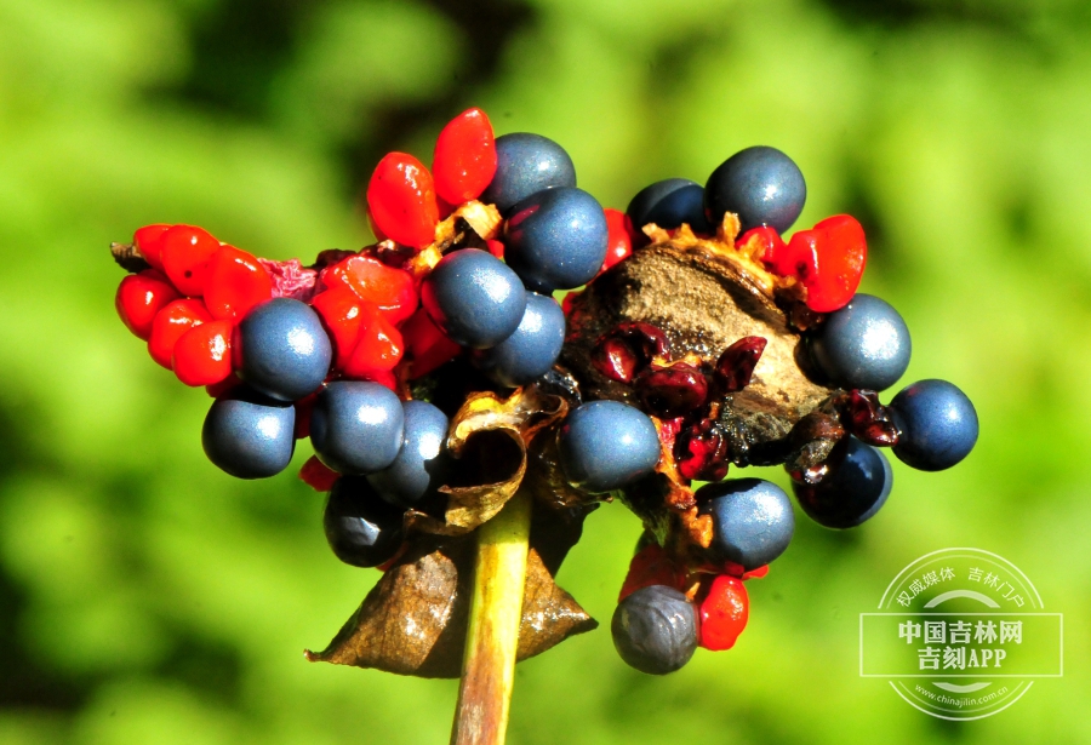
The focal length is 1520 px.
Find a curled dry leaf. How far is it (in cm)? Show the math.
Position in the image: (441, 614)
Endpoints: (306, 653), (570, 595)
Apparent size = sqrt((570 - 306)**2 + (653 - 595)**2) = 270 px
Physical size ~ 2.1 cm
Depth = focal length * physical size / apparent size = 1520 * 2.1 / 270 = 11.8 cm
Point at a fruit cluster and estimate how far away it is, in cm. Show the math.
Position in the image: (520, 339)
Endpoints: (120, 303), (975, 418)
Apparent size = sqrt((975 - 120)**2 + (418 - 303)**2) = 863 px
Physical size ~ 6.4 cm
Depth = focal length * physical size / apparent size = 1520 * 6.4 / 863 = 11.3 cm
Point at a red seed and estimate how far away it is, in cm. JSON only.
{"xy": [464, 158], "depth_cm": 11.3}
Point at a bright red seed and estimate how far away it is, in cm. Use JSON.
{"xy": [403, 200], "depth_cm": 11.0}
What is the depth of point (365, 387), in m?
0.11
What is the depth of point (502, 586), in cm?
11.6
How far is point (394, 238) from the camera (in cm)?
11.3
